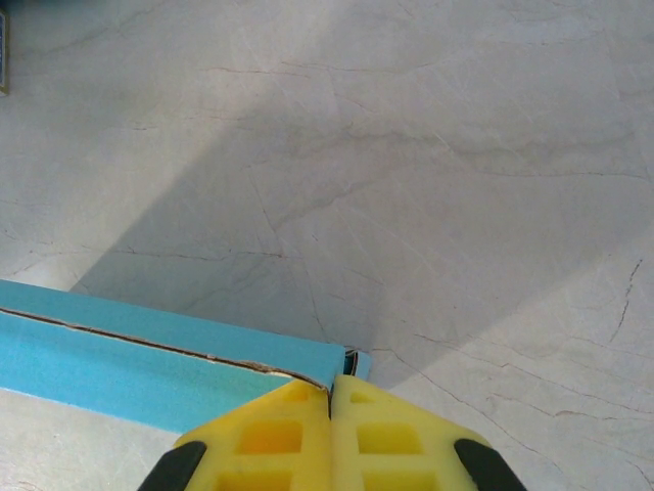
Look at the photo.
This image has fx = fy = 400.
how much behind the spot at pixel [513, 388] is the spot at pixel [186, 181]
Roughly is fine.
40mm
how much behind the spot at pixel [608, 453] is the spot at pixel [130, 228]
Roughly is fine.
54mm
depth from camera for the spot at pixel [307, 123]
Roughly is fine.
241mm
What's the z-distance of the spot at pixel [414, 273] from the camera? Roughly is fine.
224mm
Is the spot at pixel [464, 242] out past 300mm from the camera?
no
